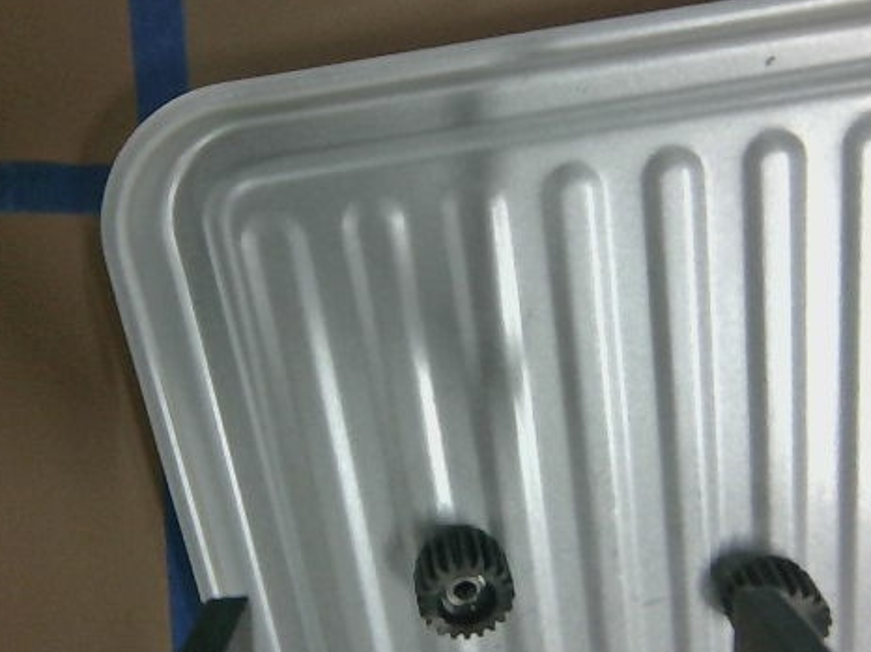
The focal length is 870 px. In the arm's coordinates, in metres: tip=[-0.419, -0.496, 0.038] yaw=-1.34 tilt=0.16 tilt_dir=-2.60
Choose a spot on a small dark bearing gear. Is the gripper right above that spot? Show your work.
Small dark bearing gear: pixel (460, 576)
Spot straight below the gripper: (471, 534)
Offset right in the picture ≈ -0.003 m
Offset up in the picture ≈ -0.008 m
Picture right, in the arm's axes = (cos(yaw), sin(yaw)) = (cos(-1.34), sin(-1.34)) = (0.229, -0.973)
Picture up, in the arm's axes = (-sin(yaw), cos(yaw)) = (0.973, 0.229)
Move = offset right · picture right + offset up · picture up = -0.003 · (0.229, -0.973) + (-0.008) · (0.973, 0.229) = (-0.008, 0.001) m
New position = tip + move = (-0.419, -0.496) + (-0.008, 0.001) = (-0.427, -0.495) m
Distance to move = √((-0.008)² + 0.001²) = 0.008 m
Lined up (within 0.02 m)? 0.008 < 0.02, so yes
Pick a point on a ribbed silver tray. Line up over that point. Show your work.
Ribbed silver tray: pixel (638, 296)
Spot straight below the gripper: (471, 534)
Offset right in the picture ≈ 0.036 m
Offset up in the picture ≈ 0.052 m
Picture right, in the arm's axes = (cos(yaw), sin(yaw)) = (cos(-1.34), sin(-1.34)) = (0.229, -0.973)
Picture up, in the arm's axes = (-sin(yaw), cos(yaw)) = (0.973, 0.229)
Move = offset right · picture right + offset up · picture up = 0.036 · (0.229, -0.973) + 0.052 · (0.973, 0.229) = (0.059, -0.023) m
New position = tip + move = (-0.419, -0.496) + (0.059, -0.023) = (-0.360, -0.519) m
Distance to move = √(0.059² + (-0.023)²) = 0.063 m
Lined up before the move (within 0.02 m)? 0.063 ≥ 0.02, so no
